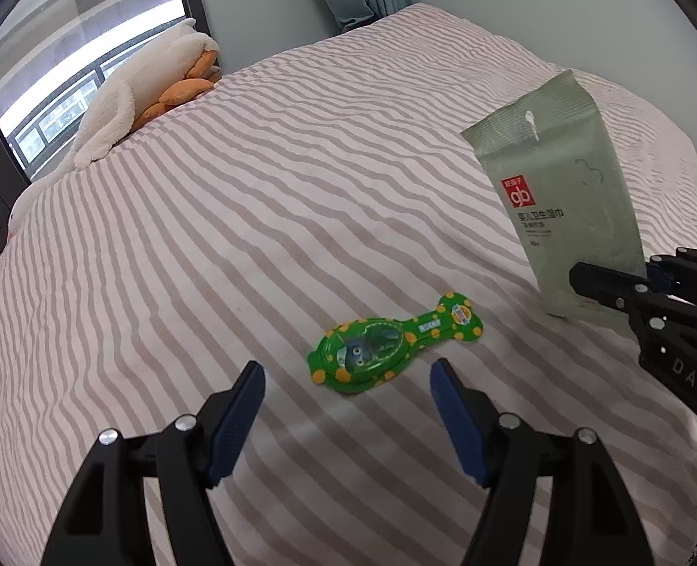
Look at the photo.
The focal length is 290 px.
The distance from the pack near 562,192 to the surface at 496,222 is 119 mm.
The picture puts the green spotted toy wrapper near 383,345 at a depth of 161 mm.
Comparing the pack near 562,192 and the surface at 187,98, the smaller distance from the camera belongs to the pack near 562,192.
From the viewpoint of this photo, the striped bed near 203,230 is 239 mm away.
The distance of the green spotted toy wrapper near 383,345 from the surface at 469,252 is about 99 mm.
